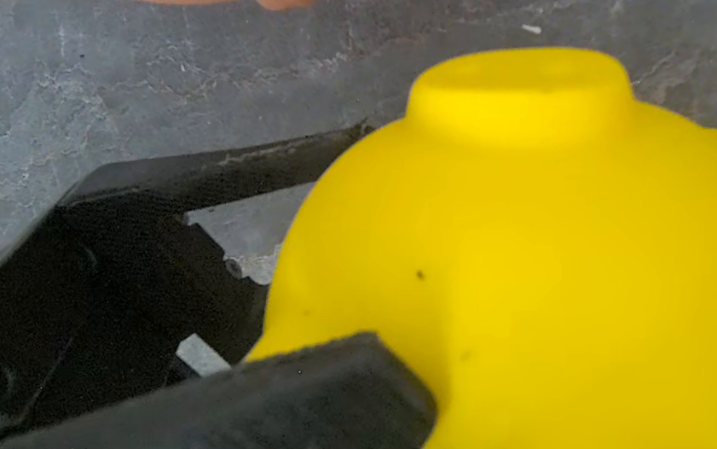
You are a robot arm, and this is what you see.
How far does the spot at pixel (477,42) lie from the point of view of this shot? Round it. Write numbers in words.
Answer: sixteen centimetres
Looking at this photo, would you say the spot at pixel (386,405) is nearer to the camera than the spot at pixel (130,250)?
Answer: yes
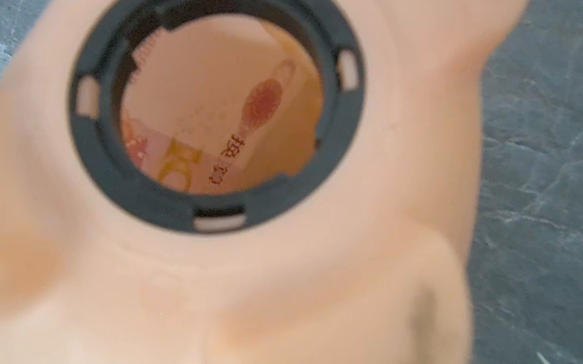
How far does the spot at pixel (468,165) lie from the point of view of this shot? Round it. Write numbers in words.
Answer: six centimetres
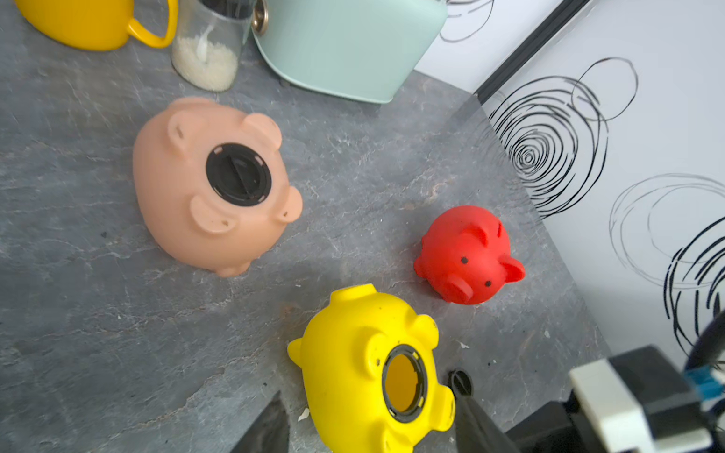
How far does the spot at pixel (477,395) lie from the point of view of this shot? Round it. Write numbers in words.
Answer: thirty-seven centimetres
